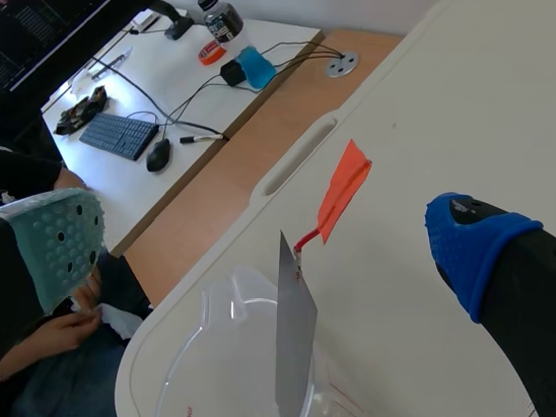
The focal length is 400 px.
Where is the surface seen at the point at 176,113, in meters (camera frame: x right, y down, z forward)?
(-0.272, -0.255, 1.070)

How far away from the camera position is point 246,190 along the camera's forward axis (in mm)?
767

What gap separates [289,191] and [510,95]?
202mm

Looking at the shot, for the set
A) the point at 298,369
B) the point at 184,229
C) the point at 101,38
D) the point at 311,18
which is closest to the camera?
the point at 298,369

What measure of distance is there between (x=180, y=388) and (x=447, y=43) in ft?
1.206

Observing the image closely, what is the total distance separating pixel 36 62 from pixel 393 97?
111.3 cm

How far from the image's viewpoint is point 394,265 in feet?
0.920

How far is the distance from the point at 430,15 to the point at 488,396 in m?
0.363

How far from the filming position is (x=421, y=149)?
1.051 feet

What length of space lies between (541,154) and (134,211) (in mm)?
827

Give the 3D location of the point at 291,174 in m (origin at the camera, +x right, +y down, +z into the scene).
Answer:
(0.013, -0.033, 0.382)

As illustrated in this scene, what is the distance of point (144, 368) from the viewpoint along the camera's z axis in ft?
1.142

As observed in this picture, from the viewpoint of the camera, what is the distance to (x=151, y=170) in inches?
37.63

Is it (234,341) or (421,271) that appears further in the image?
(421,271)

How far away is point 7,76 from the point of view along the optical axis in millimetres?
1093

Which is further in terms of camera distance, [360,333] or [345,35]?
[345,35]

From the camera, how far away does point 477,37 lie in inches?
13.86

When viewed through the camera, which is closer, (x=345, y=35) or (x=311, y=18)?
(x=345, y=35)

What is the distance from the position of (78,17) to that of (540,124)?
1213 mm

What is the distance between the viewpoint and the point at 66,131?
1.417 meters

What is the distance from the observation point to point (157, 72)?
1309 millimetres

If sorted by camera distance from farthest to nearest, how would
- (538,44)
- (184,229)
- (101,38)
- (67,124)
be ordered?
(67,124) → (101,38) → (184,229) → (538,44)

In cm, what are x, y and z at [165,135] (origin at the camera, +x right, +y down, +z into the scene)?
(-28.7, -18.8, 103.2)
